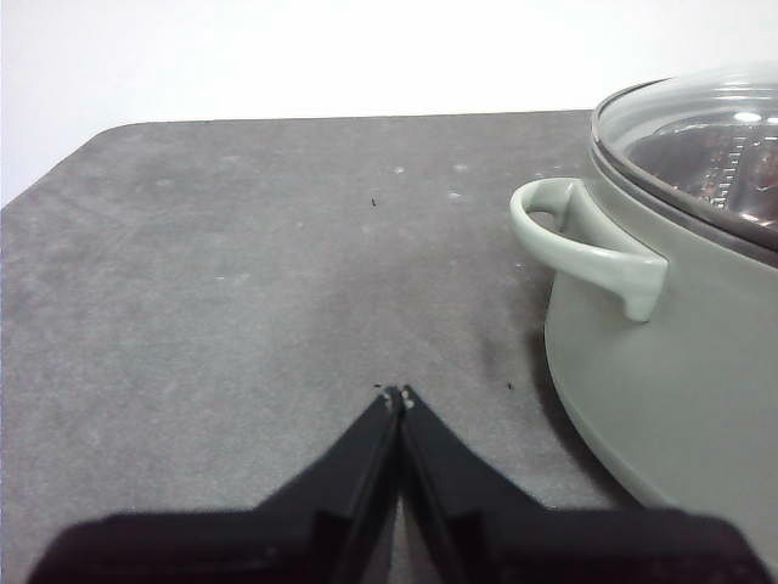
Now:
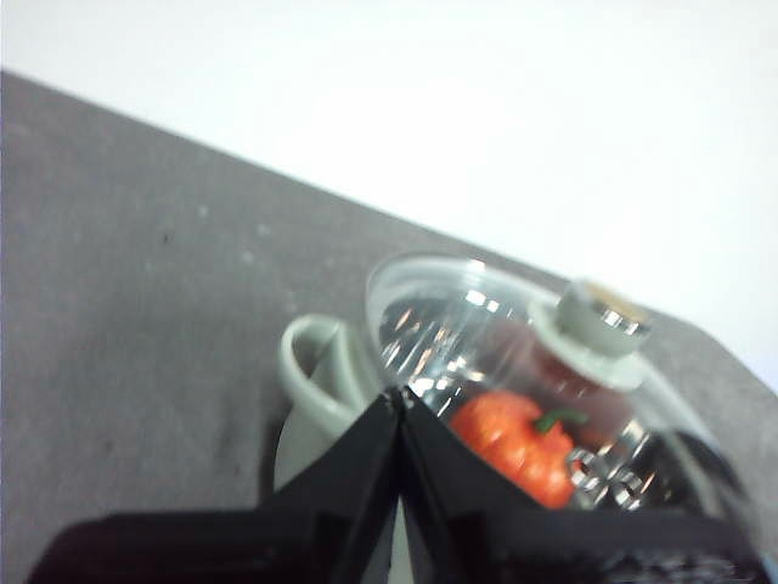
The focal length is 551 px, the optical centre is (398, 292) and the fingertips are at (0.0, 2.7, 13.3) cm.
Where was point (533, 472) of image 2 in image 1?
out of view
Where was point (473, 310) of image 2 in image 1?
[749, 132]
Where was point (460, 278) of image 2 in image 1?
[717, 95]
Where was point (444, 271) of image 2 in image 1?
[691, 93]
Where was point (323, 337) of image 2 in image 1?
[560, 196]
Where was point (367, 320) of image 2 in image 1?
[611, 156]
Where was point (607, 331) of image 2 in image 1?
out of view
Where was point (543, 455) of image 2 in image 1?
out of view
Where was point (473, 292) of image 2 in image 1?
[742, 108]
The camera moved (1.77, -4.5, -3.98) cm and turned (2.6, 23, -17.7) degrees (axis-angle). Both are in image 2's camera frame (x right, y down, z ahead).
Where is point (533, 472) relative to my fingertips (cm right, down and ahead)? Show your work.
In image 1: out of view, so can't triangulate
Depth by eye ≈ 30.1 cm
Right of the camera = (x − centre x) × depth ÷ focal length = (533 − 398) × 30.1 ÷ 551 = 7.4 cm
Down from the camera = (y − centre y) × depth ÷ focal length = (472 − 292) × 30.1 ÷ 551 = 9.8 cm
Offset = (right, down, depth) − fingertips = (7.4, 9.8, 30.1) − (0.0, 2.7, 13.3) = (7.4, 7.1, 16.8) cm
Would the fingertips close on that exact spot? no
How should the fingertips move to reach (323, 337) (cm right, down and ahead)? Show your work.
In image 1: (560, 196)
Lens distortion: small
Without the rotation = (560, 196) rotated by (-2.6, -23, 17.7) degrees = (354, 243)
Parallax in y = 243 − 337 = -94 px
Pixels from centre = 243 − 292 = -49 px
Depth = (focal length × move down − pixels from centre × move ahead) ÷ parallax = (551 × (-4.5) − (-49) × (-3.98)) ÷ (-94) = (-2479.5 − 195.02) ÷ (-94) = -2674.52 ÷ (-94) = 28.5 cm
Right of the camera = (x − centre x) × depth ÷ focal length = (323 − 398) × 28.5 ÷ 551 = -3.9 cm
Down from the camera = (y − centre y) × depth ÷ focal length = (337 − 292) × 28.5 ÷ 551 = 2.3 cm
Offset = (right, down, depth) − fingertips = (-3.9, 2.3, 28.5) − (0.0, 2.7, 13.3) = (-3.9, -0.4, 15.2) cm
Would the fingertips close on that exact spot? no
